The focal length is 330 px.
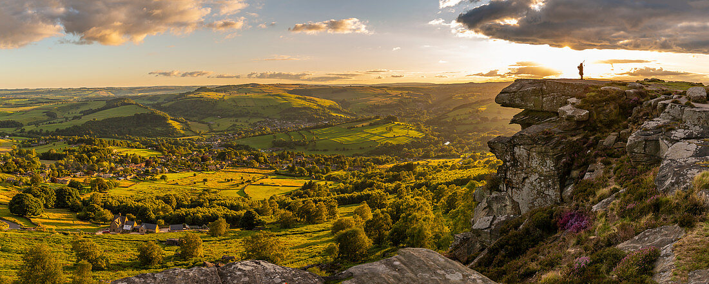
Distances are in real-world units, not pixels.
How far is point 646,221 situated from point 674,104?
40.2 ft

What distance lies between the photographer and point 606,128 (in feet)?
93.4

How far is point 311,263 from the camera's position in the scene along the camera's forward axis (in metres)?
62.8

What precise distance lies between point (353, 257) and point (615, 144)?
155ft

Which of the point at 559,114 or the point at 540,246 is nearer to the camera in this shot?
the point at 540,246

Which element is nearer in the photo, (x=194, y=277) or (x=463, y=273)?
(x=194, y=277)

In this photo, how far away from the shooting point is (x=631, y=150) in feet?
72.9

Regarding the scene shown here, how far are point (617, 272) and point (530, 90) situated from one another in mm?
25495

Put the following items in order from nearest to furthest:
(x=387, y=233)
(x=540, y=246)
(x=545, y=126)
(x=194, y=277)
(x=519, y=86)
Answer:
(x=194, y=277) < (x=540, y=246) < (x=545, y=126) < (x=519, y=86) < (x=387, y=233)

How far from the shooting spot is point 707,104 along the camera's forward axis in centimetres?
2312

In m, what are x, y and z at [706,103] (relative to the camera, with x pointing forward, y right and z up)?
(23.36, 24.97, 2.72)

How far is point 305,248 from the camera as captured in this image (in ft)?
257

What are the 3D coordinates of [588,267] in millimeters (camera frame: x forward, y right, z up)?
(15469, 11020, -5896)

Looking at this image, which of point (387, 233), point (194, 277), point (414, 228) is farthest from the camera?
point (387, 233)

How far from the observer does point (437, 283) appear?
14906 millimetres

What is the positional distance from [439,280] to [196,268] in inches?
417

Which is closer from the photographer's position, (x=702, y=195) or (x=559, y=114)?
(x=702, y=195)

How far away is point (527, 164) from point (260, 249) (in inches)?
2147

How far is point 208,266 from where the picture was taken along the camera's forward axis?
48.7 ft

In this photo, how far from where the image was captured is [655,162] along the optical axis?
69.3ft

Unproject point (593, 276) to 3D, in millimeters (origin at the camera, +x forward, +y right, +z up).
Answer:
(14727, 10693, -6018)

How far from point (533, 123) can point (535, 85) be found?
13.9ft

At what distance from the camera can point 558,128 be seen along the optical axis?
30188 millimetres
